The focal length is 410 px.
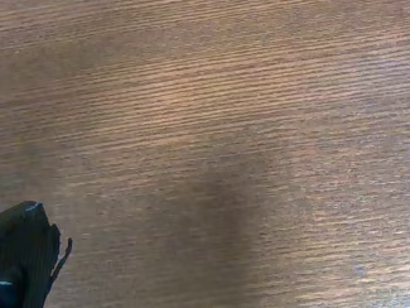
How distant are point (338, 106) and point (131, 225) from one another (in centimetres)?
11.2

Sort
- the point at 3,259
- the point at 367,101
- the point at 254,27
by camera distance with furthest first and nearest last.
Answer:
the point at 254,27 → the point at 367,101 → the point at 3,259

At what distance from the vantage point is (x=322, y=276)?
166 millimetres

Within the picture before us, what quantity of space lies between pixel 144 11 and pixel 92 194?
0.105 metres

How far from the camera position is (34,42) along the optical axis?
9.37 inches

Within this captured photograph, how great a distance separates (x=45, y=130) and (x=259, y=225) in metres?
0.118

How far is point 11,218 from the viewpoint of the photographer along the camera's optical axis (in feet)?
0.289

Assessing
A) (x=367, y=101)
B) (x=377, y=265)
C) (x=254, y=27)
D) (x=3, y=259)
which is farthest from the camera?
(x=254, y=27)

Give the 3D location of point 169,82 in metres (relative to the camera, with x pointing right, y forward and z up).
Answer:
(-0.017, 0.214, 0.036)

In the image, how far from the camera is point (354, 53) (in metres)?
0.201

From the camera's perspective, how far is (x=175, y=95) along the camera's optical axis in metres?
0.210

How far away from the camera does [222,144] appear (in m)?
0.196

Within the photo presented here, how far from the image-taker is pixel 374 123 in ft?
0.610

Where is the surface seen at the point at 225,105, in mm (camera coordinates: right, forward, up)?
(11, 203, 24)

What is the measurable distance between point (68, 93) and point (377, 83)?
157mm

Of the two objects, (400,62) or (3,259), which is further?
(400,62)

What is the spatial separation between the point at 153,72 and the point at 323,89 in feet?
0.287

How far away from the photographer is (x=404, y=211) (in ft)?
0.555

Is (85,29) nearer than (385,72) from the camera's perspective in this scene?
No

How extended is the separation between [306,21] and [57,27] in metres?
0.137

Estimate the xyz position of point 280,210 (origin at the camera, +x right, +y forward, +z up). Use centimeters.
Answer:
(3.4, 18.0, -2.5)

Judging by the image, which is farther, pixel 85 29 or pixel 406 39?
pixel 85 29

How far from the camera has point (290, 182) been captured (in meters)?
0.183
